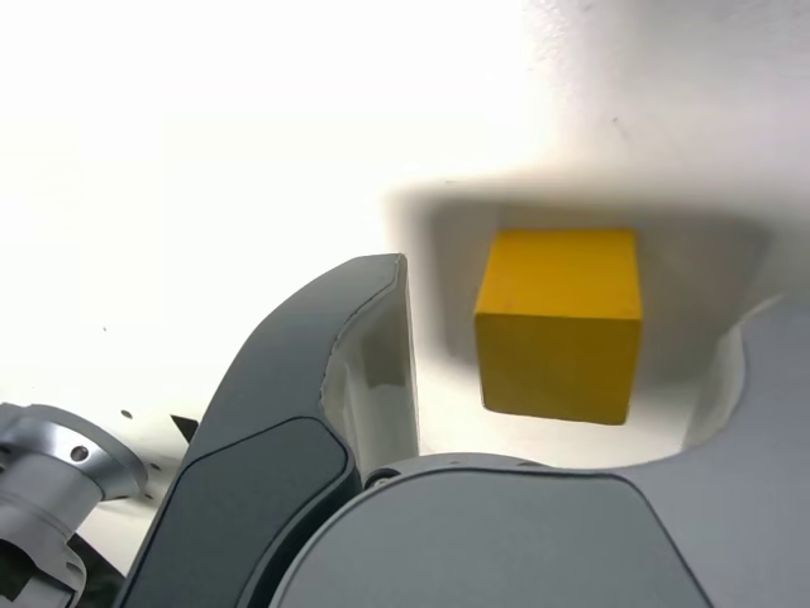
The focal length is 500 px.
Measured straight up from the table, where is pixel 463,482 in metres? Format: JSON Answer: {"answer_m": 0.103}
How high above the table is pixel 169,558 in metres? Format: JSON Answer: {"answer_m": 0.120}
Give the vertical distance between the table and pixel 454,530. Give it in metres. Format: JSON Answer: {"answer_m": 0.110}
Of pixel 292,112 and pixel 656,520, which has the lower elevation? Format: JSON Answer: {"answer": "pixel 292,112"}
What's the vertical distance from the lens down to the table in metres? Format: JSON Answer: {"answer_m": 0.135}
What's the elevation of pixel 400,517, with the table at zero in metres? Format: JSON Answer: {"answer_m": 0.110}
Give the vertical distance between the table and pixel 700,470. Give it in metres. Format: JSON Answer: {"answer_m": 0.095}
